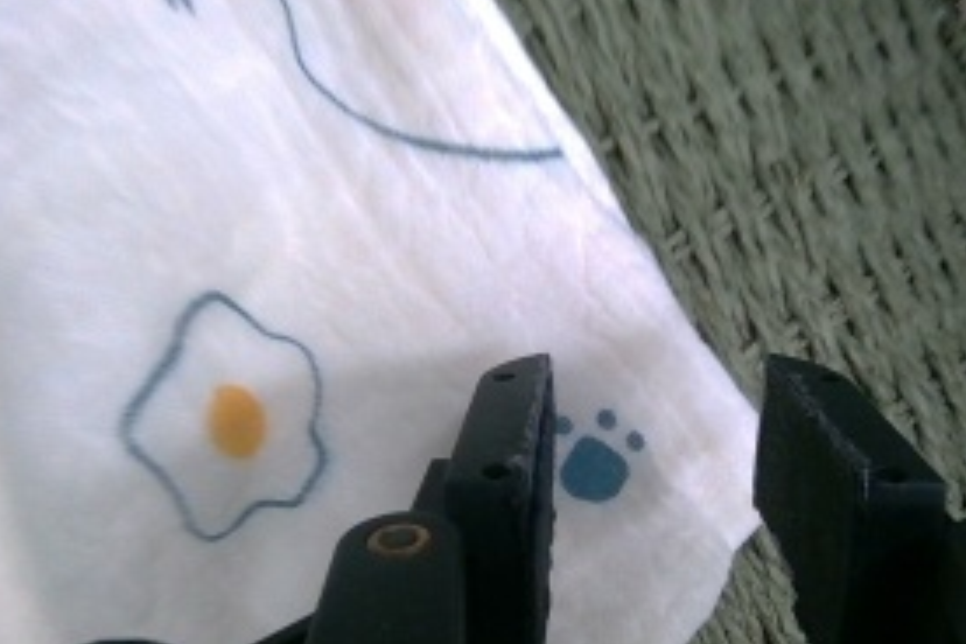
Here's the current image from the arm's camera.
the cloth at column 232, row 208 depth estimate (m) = 0.124
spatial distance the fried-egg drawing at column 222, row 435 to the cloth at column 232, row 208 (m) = 0.037
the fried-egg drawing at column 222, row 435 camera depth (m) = 0.123
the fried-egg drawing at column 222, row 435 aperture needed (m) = 0.031
